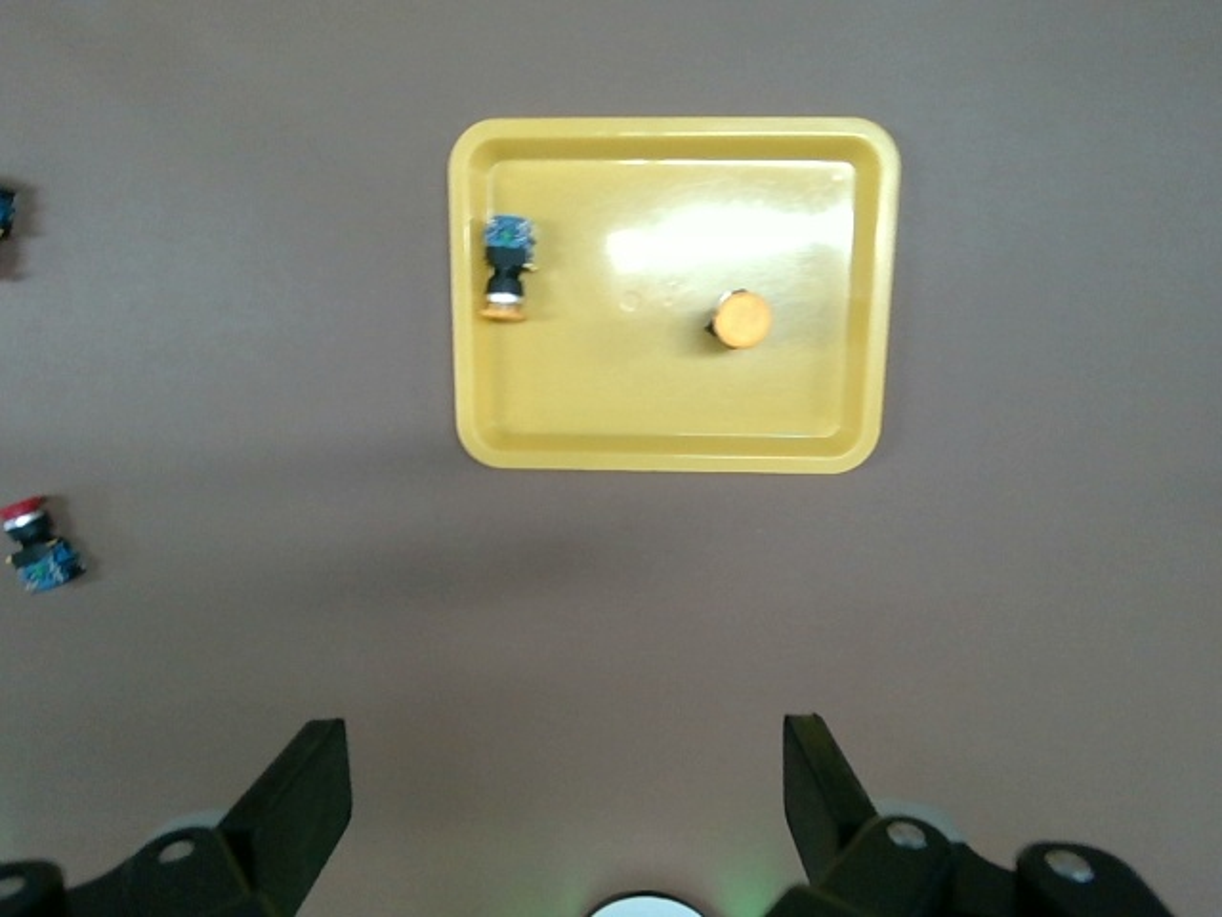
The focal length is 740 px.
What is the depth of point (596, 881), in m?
0.69
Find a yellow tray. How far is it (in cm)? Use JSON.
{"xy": [659, 214], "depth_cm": 57.8}
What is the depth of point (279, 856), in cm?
11.9
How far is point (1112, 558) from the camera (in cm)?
60.8
